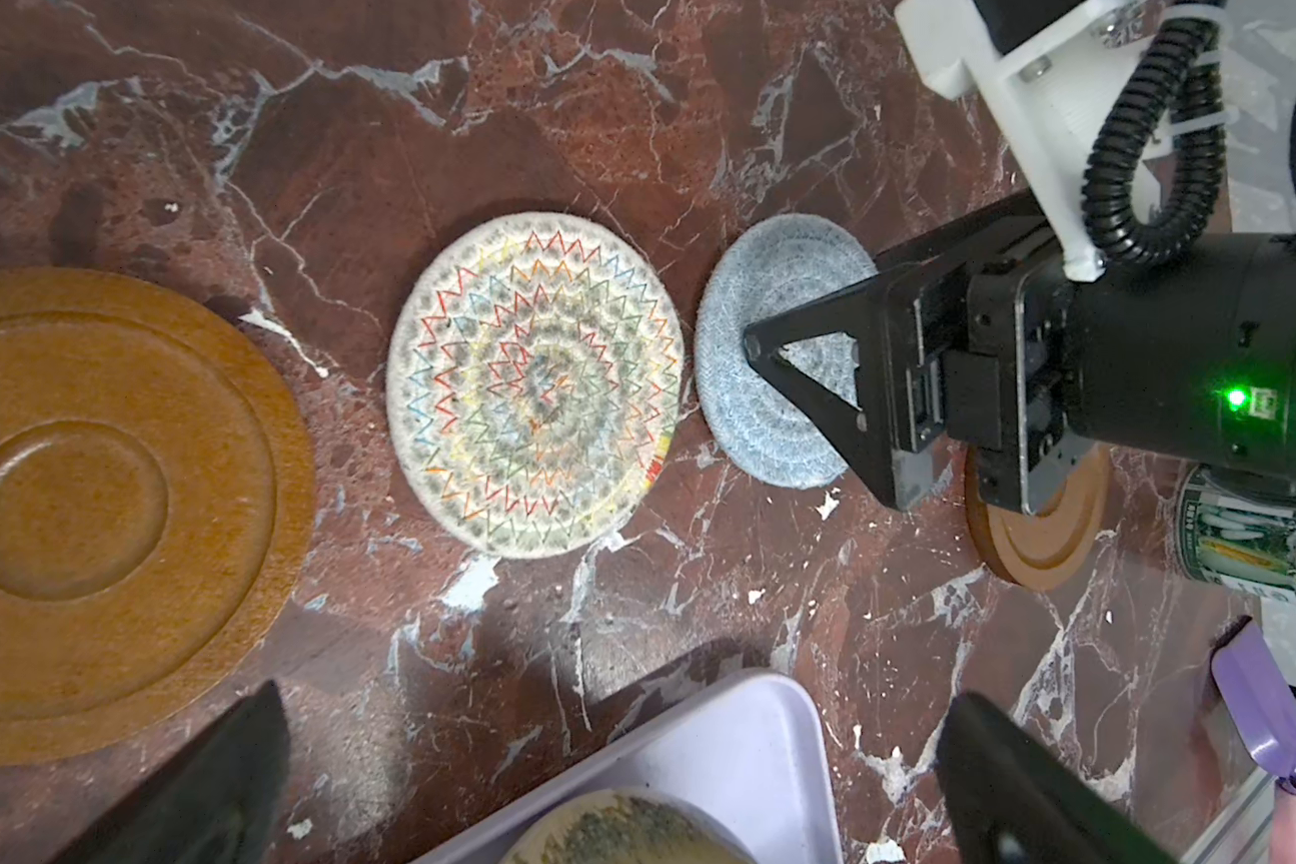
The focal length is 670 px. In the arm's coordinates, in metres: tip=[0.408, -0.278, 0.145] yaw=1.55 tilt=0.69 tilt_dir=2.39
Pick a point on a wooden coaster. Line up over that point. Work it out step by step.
Wooden coaster: pixel (23, 520)
Where the gripper would land: (405, 534)
Offset right in the image ≈ -0.090 m
Offset up in the image ≈ 0.014 m
Image right, in the arm's axes = (cos(yaw), sin(yaw)) = (cos(1.55), sin(1.55)) = (0.021, 1.000)
Image up, in the arm's axes = (-sin(yaw), cos(yaw)) = (-1.000, 0.021)
Move = offset right · image right + offset up · image up = -0.090 · (0.021, 1.000) + 0.014 · (-1.000, 0.021) = (-0.016, -0.090) m
New position = tip + move = (0.408, -0.278) + (-0.016, -0.090) = (0.392, -0.368) m
Length of the move = √((-0.016)² + (-0.090)²) = 0.091 m
Lined up before the move (within 0.02 m)? 0.091 ≥ 0.02, so no
